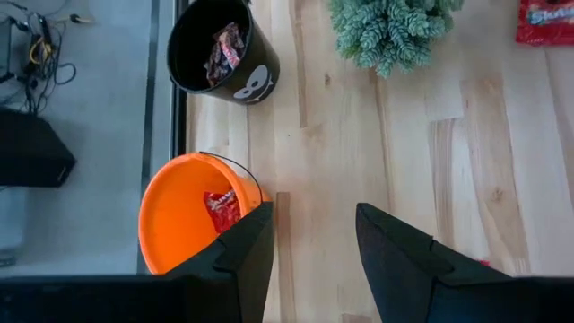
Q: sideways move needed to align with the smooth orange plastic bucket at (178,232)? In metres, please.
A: About 0.167 m to the left, I think.
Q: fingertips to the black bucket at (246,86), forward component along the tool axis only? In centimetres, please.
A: Approx. 33.0 cm.
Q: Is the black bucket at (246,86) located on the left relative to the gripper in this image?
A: Yes
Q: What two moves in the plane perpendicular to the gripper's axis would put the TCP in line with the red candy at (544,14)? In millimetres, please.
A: The gripper should go 275 mm to the right and 103 mm up.
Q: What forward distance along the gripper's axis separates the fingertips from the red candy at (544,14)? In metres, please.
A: I'd say 0.266 m.
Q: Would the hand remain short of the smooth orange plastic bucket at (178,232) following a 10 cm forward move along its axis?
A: Yes
